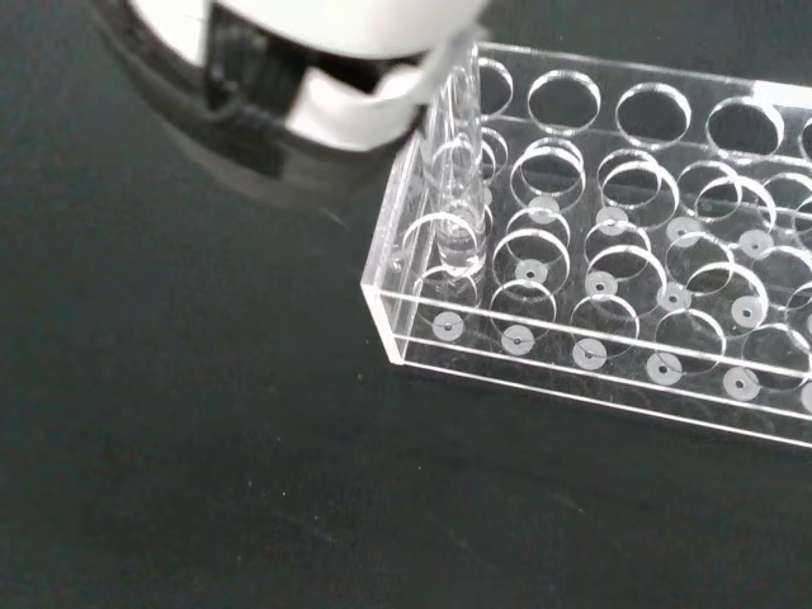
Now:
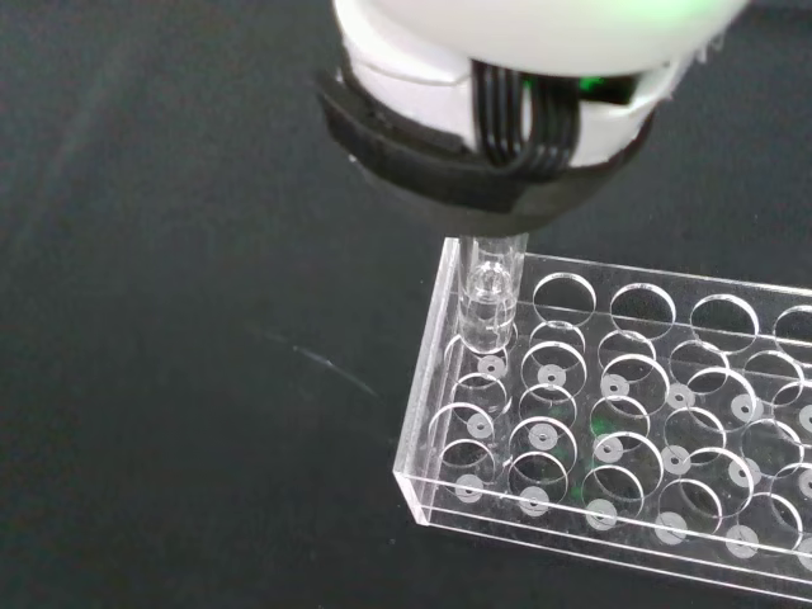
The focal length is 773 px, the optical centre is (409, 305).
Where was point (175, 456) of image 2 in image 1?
[127, 288]
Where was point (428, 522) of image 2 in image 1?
[402, 359]
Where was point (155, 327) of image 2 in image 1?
[104, 151]
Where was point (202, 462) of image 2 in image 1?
[157, 295]
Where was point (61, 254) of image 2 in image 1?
out of view
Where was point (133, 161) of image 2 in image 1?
out of view
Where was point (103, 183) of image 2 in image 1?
out of view
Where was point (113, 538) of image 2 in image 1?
[60, 372]
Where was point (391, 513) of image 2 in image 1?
[363, 351]
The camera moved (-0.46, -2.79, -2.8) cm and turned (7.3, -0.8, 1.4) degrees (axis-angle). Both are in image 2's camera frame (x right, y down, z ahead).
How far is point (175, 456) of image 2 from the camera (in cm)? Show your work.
Same point in image 1: (127, 288)
Lens distortion: small
Corrected for the turn = (127, 288) rotated by (-7.3, 0.8, -1.4) degrees = (138, 393)
Disparity in y = 393 - 456 = -63 px
Pixels from centre = 393 - 305 = 88 px
Depth = (focal length * move down - pixels from centre * move ahead) / disparity = (773 * (-2.79) - 88 * (-2.8)) / (-63) = (-2156.67 - (-246.4)) / (-63) = -1910.27 / (-63) = 30.3 cm
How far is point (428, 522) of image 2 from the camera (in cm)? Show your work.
Same point in image 1: (402, 359)
Lens distortion: small
Corrected for the turn = (402, 359) rotated by (-7.3, 0.8, -1.4) degrees = (415, 459)
Disparity in y = 459 - 522 = -63 px
Pixels from centre = 459 - 305 = 154 px
Depth = (focal length * move down - pixels from centre * move ahead) / disparity = (773 * (-2.79) - 154 * (-2.8)) / (-63) = (-2156.67 - (-431.2)) / (-63) = -1725.47 / (-63) = 27.4 cm
